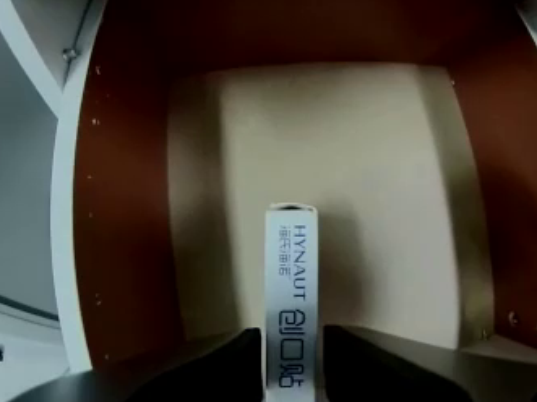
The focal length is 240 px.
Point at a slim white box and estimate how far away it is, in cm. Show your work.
Pixel: (292, 253)
Edge pixels: (266, 345), (317, 345)
Apparent size = 317 - 266 = 51 px
True size ≈ 2.0 cm
Depth = focal length × true size / apparent size = 240 × 2.0 / 51 = 9.4 cm
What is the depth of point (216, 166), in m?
0.19
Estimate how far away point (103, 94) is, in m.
0.10
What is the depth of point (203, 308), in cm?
18.2
